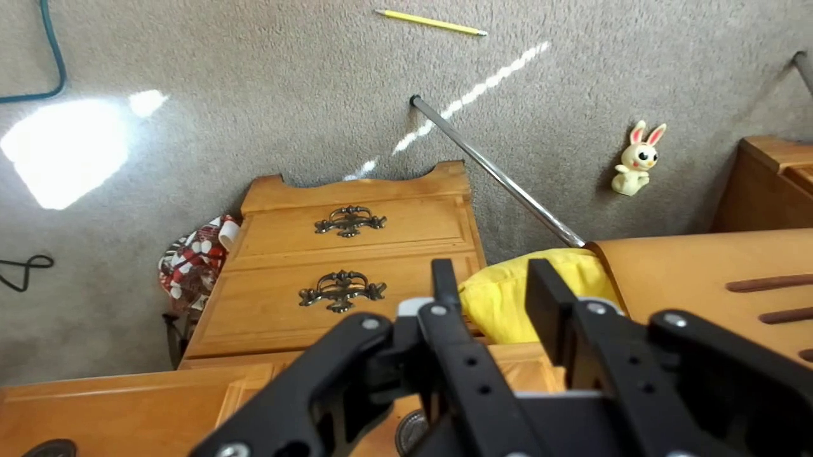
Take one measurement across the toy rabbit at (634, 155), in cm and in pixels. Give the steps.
Actual size ≈ 5.5 cm
Endpoints: (623, 151), (655, 164)
Size in the image = √((655 - 623)² + (164 - 151)²) = 35 px
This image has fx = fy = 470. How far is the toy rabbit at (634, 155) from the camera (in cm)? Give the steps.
Distance from the camera = focal length × actual size / size in the image = 470 × 5.5 / 35 = 73.9 cm
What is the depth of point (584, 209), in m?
0.853
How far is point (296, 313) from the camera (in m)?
0.548
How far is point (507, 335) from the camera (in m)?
0.407
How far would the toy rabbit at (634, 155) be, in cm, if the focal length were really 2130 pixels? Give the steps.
Distance from the camera = focal length × actual size / size in the image = 2130 × 5.5 / 35 = 334.7 cm
